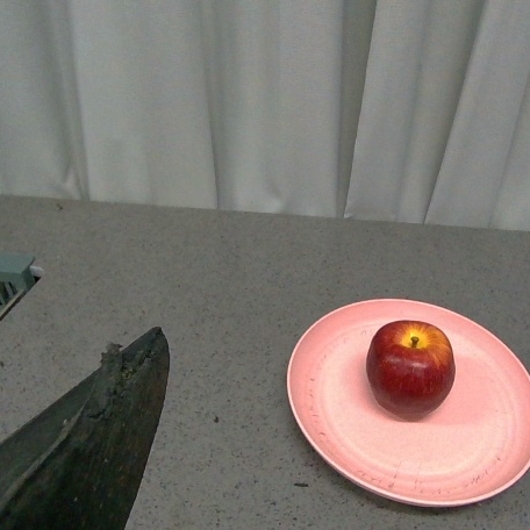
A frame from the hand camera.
Q: If you covered the half of the photo that doesn't show the salmon-pink plate located at (456, 457), which half would stay visible, right or left?
A: right
Q: Does a rightward nudge carry the apple away from the centre or toward the centre of the image?
A: away from the centre
Q: If the gripper was sweeping leftward in the camera view to line up with the apple and stopped now, which describes its error, overshot or stopped short?
A: overshot
Q: Where, left or right, would the salmon-pink plate located at (456, 457) be in a top-bottom flipped copy of the picture?
A: right
